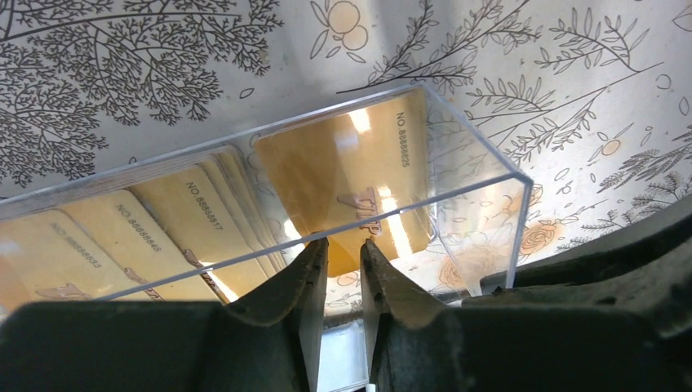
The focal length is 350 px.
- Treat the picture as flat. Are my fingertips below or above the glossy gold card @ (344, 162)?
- below
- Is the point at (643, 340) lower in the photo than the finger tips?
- yes
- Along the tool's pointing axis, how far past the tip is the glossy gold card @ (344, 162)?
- 1.9 cm
